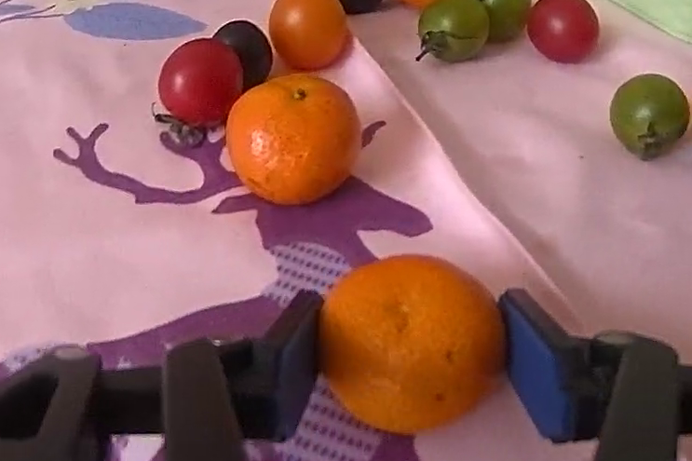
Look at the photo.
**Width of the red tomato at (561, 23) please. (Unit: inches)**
1.2 in

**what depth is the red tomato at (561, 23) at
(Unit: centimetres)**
It's roughly 27.3 cm from the lens.

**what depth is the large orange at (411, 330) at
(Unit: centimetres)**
That's 13.6 cm.

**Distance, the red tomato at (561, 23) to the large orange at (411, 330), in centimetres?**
Around 17.2 cm, point to point.

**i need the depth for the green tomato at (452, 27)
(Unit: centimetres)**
It's about 26.4 cm away.

